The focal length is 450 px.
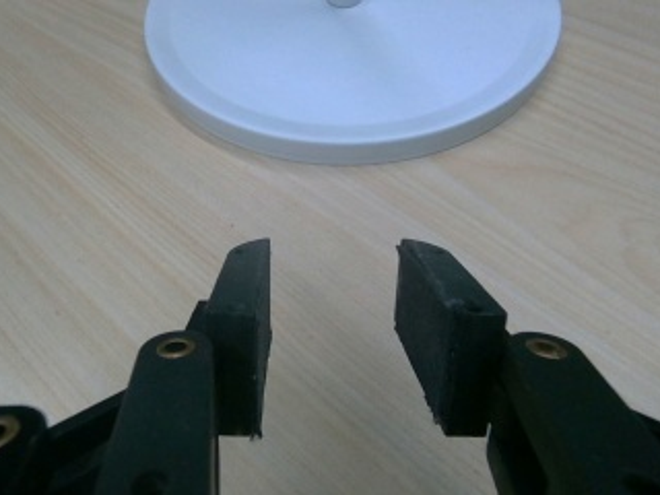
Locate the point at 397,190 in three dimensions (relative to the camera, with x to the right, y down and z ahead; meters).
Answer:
(0.026, -0.023, 0.182)

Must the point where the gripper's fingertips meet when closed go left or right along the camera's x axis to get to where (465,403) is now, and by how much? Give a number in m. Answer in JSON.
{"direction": "right", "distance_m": 0.023}

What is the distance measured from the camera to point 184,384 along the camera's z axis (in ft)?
0.20

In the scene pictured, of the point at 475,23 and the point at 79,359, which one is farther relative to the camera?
the point at 475,23

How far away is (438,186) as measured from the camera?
0.602 feet

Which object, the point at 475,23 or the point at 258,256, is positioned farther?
the point at 475,23

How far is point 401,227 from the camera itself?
17.4cm

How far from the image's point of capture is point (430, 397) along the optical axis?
0.274ft

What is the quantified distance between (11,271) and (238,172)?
9.6 cm

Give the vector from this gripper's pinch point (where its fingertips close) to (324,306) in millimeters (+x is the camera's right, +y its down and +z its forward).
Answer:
(-2, 14, 44)

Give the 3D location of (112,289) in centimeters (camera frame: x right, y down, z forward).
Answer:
(-8.0, 1.6, 15.9)

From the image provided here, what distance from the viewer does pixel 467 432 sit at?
0.260 ft

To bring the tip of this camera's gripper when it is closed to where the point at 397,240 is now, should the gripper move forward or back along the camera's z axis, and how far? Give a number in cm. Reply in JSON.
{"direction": "forward", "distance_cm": 5.8}

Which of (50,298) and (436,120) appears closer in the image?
(50,298)

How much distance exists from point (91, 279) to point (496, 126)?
17.7cm

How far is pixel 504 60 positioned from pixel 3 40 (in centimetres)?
26.3

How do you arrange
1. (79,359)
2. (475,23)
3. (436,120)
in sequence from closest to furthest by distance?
(79,359) < (436,120) < (475,23)

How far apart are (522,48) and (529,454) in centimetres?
19.7

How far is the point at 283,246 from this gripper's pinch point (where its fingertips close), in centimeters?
6.0

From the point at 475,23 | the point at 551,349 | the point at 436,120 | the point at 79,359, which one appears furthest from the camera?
the point at 475,23

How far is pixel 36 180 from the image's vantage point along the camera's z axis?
185mm

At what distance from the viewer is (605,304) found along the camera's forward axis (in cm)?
15.9

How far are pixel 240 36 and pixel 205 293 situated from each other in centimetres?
13.4

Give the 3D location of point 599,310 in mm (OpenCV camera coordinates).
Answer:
(90, 21, 158)

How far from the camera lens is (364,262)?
0.17 m

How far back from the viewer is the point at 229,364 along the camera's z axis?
73 mm
